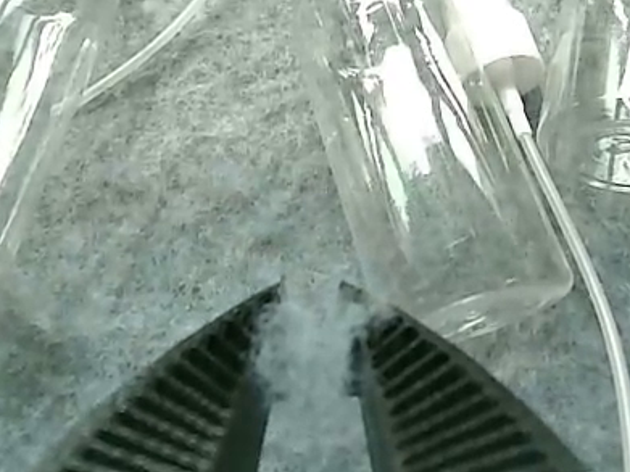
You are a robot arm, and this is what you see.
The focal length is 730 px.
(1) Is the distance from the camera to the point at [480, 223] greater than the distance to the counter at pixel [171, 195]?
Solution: no
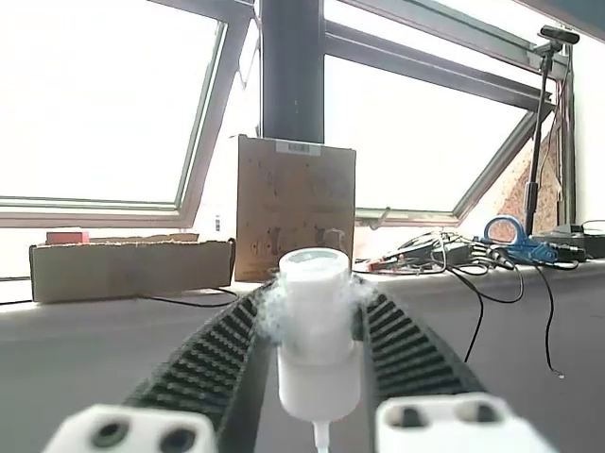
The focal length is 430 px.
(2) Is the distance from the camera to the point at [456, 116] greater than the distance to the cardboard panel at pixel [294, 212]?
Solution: yes
